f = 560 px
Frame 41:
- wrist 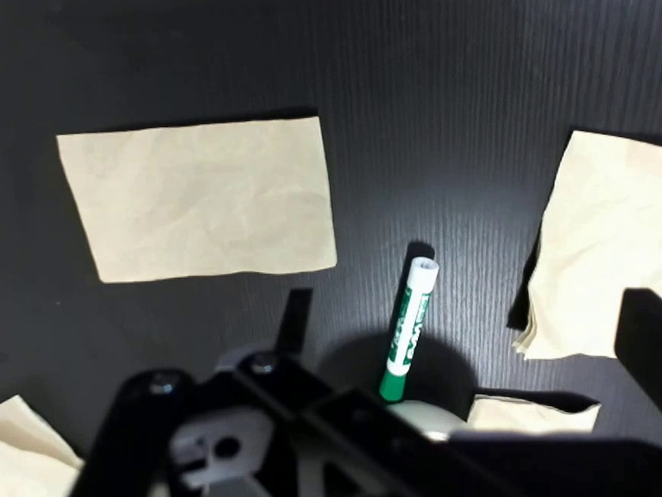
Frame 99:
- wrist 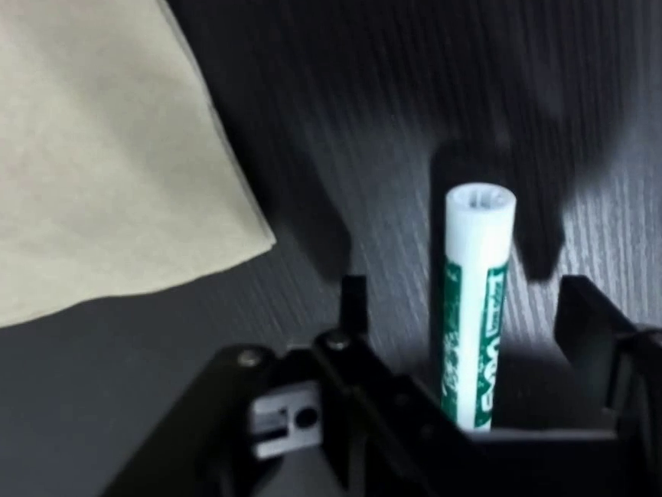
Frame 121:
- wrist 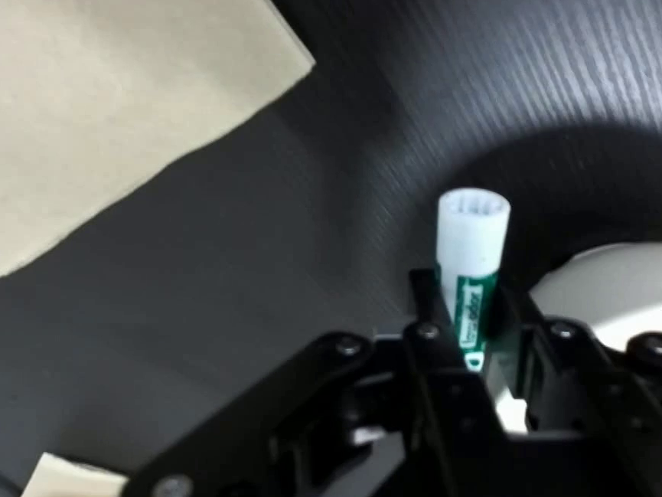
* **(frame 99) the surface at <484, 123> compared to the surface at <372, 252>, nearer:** the surface at <484, 123>
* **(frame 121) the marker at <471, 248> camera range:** 14.7 centimetres
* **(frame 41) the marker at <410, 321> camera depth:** 37.9 centimetres
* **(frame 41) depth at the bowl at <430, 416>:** 39.8 centimetres
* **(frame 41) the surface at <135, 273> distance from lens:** 39.8 centimetres
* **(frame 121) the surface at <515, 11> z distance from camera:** 16.6 centimetres
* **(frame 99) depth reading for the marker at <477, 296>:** 15.3 centimetres
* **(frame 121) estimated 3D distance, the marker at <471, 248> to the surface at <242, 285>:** 12.2 centimetres
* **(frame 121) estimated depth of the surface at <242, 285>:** 24.1 centimetres
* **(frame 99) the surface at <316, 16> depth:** 13.3 centimetres
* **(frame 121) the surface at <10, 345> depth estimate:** 26.8 centimetres
